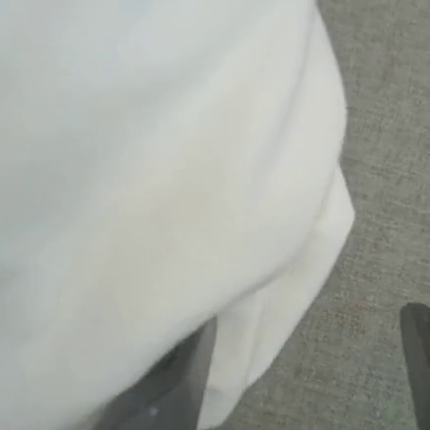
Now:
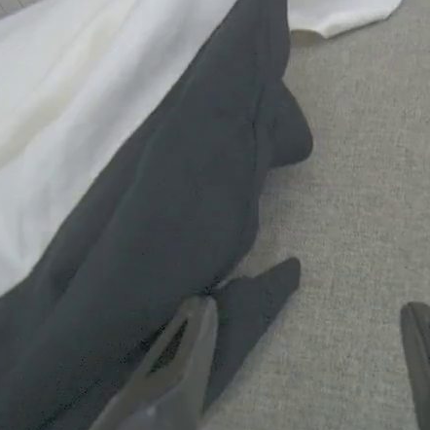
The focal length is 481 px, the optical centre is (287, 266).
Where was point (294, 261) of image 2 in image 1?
moved
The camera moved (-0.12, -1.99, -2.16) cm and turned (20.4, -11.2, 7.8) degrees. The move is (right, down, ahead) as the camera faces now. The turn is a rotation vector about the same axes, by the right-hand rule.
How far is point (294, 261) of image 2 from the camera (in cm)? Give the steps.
Match in image 1: it moved, so can't triangulate
Depth by eye ≈ 16.0 cm
